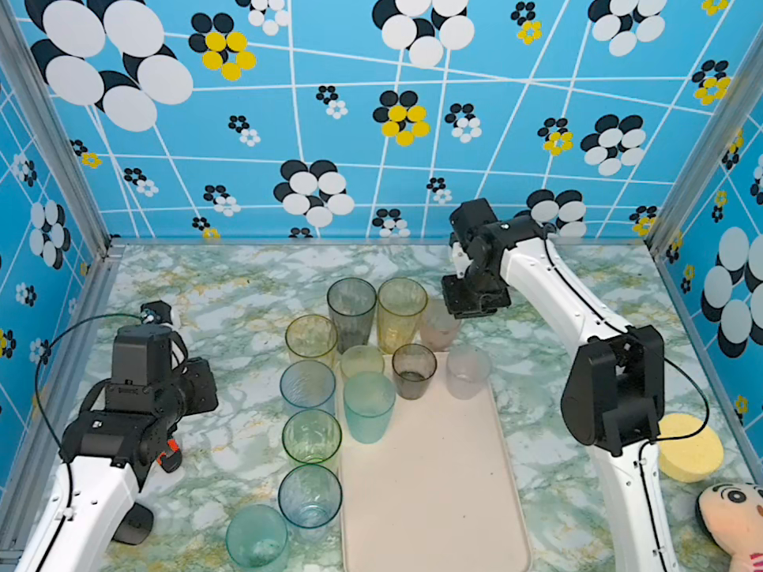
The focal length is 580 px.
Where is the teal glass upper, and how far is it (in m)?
(371, 400), 0.939 m
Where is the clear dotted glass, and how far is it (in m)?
(466, 369), 1.009 m
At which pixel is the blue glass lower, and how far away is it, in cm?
(309, 502), 86.0 cm
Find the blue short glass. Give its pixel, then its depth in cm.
(305, 383), 92.9 cm
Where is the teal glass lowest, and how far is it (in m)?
(258, 540), 0.843 m
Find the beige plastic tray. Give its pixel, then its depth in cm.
(422, 503), 87.7 cm
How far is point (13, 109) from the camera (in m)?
0.958
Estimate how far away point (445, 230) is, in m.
1.274
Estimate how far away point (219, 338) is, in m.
1.078
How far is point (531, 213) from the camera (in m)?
1.219
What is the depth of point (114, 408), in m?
0.599
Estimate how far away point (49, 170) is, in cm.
107.6
